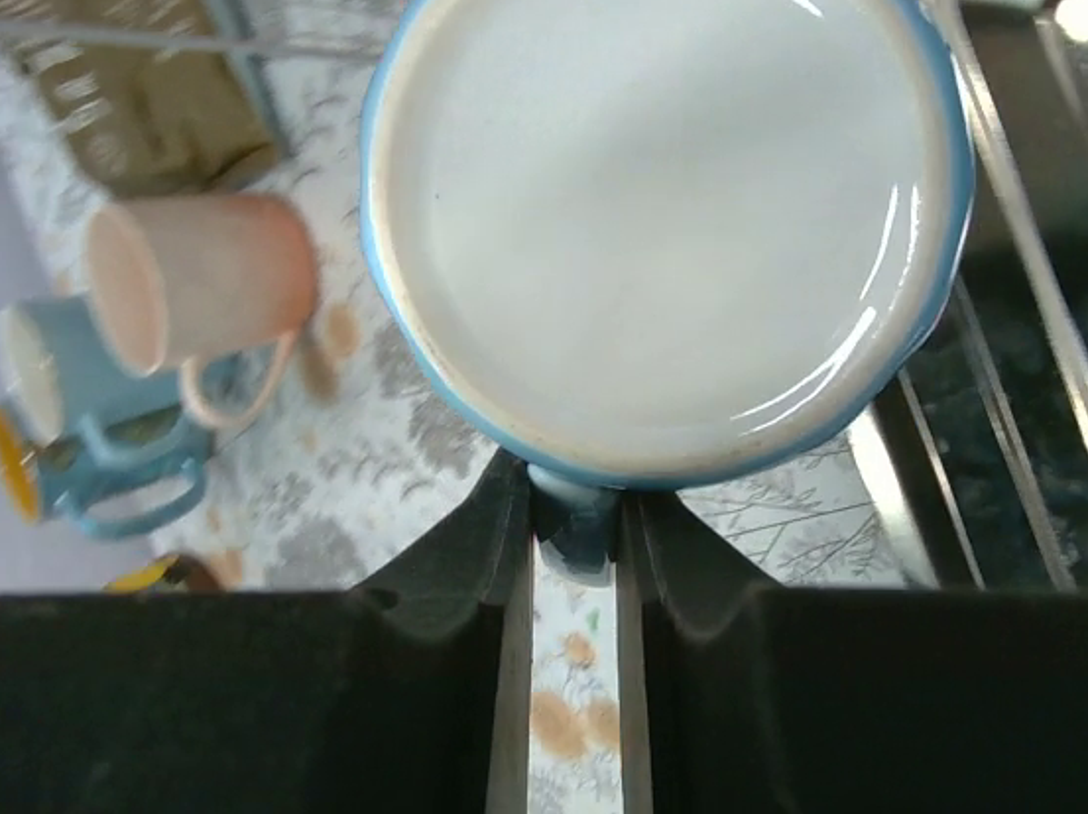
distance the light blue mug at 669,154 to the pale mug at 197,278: 34.4 cm
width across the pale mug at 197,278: 11.4 cm
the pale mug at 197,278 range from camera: 37.1 cm
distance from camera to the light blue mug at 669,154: 8.9 cm
